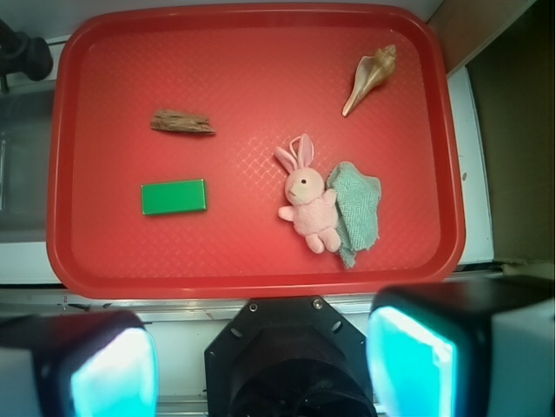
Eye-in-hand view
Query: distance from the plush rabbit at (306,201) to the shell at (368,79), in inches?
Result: 5.9 in.
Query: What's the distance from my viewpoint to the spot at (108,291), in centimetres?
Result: 27.0 cm.
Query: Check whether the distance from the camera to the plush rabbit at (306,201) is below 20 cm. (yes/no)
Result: No.
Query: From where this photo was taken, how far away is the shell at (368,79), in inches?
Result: 11.7 in.
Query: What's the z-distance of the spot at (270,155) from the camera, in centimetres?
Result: 29.9 cm.
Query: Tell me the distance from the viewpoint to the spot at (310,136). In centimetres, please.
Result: 30.2 cm.
